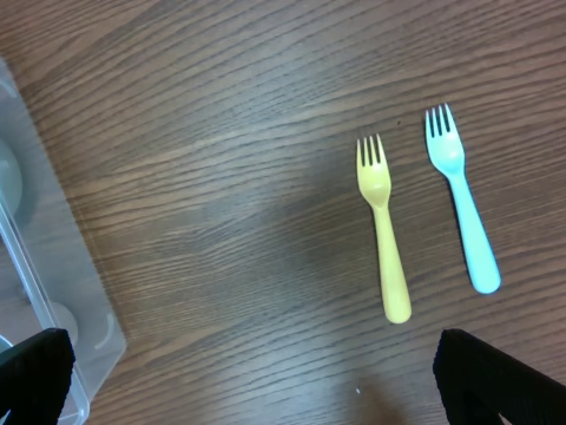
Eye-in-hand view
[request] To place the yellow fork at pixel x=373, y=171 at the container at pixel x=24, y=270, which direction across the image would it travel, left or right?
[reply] left
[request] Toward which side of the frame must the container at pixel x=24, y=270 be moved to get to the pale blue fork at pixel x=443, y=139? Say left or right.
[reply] right
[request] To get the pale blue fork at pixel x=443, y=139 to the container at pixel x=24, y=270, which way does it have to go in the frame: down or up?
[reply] down
